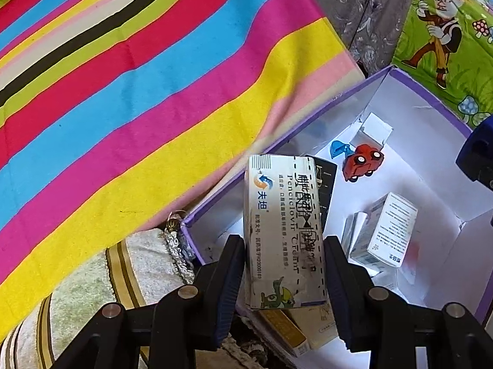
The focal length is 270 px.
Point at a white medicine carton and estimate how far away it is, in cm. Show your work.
Location: (282, 229)
Edge pixels: (244, 232), (321, 230)
Apparent span = √((321 - 244)² + (232 - 230)²) = 77 px
Actual span ≈ 3.4 cm
Distance = focal length × actual span / apparent span = 270 × 3.4 / 77 = 11.9 cm
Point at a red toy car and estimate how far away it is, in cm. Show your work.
Location: (366, 159)
Edge pixels: (345, 180), (376, 148)
Apparent span = √((376 - 345)² + (180 - 148)²) = 45 px
Actual span ≈ 5.5 cm
Distance = focal length × actual span / apparent span = 270 × 5.5 / 45 = 33.0 cm
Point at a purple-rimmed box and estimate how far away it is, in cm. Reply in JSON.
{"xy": [457, 254], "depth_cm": 28.7}
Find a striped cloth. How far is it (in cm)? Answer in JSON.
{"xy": [115, 68], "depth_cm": 22.4}
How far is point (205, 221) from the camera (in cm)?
18.8
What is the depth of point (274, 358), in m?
0.134
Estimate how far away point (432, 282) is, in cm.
28.4
